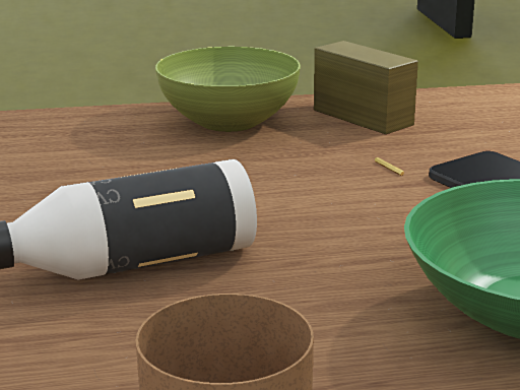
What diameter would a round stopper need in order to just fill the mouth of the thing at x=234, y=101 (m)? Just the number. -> 0.128
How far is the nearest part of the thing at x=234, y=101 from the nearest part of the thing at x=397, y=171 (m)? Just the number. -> 0.106
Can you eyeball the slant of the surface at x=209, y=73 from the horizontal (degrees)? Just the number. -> 61
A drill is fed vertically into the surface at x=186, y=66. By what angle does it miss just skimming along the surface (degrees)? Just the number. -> 16
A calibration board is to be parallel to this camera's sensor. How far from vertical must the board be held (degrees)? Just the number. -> 23
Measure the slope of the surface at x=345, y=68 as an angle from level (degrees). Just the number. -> 90
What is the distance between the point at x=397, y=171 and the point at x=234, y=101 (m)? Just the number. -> 0.155
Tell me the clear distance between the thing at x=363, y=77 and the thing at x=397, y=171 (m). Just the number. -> 0.067
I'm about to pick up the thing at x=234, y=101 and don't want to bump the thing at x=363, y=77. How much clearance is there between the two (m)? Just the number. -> 0.021
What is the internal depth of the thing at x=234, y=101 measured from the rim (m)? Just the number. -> 0.047
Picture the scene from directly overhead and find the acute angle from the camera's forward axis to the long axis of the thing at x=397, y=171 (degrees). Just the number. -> 29
